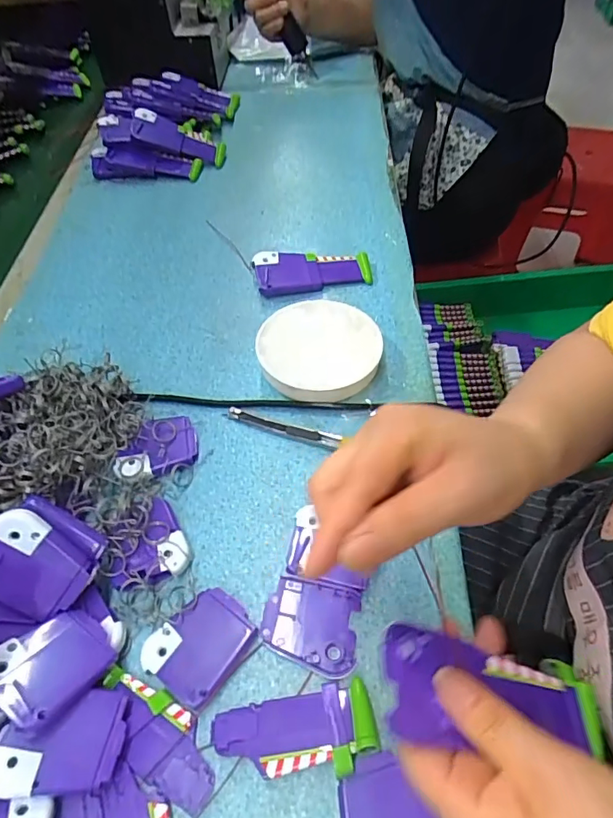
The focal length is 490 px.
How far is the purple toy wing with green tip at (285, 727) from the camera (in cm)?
27.5
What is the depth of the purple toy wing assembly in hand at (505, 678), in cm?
25.3
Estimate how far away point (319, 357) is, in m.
0.418
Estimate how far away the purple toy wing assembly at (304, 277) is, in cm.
51.0
